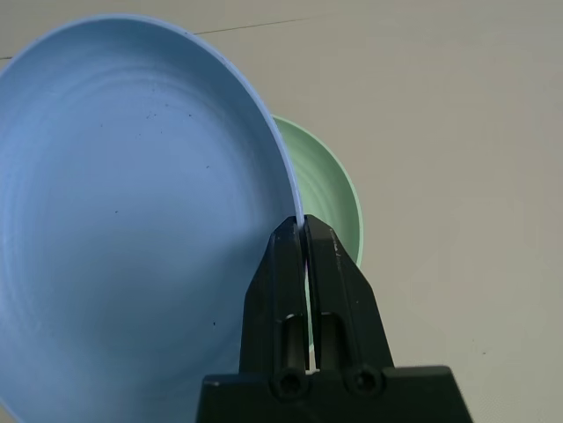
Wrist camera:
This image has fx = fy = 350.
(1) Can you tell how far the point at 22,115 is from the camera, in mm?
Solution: 156 millimeters
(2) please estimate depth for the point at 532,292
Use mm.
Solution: 200 millimeters
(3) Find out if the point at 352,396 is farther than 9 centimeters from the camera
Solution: no
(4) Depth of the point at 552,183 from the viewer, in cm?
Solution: 23.0 centimeters
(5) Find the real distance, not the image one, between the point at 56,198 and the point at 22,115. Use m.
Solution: 0.040 meters
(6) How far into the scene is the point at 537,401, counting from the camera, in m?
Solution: 0.175 meters
